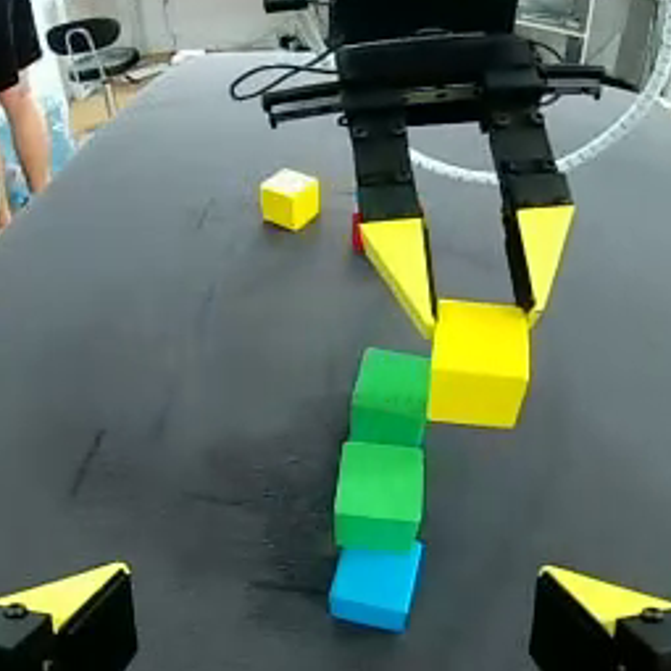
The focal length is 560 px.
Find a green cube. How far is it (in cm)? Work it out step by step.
Pixel: (377, 493)
Opposite edges: (378, 446), (378, 551)
Apparent size = 551 − 446 = 105 px
Real size ≈ 3.9 cm
Distance from the camera = focal length × real size / apparent size = 560 × 3.9 / 105 = 20.8 cm
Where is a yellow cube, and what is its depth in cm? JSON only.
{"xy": [477, 372], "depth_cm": 16.5}
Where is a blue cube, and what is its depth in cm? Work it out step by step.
Pixel: (372, 590)
Opposite edges: (338, 571), (415, 590)
Apparent size = √((415 − 338)² + (590 − 571)²) = 79 px
Real size ≈ 3.0 cm
Distance from the camera = focal length × real size / apparent size = 560 × 3.0 / 79 = 21.3 cm
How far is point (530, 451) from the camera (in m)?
0.269
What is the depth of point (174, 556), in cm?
23.6
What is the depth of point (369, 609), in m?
0.198
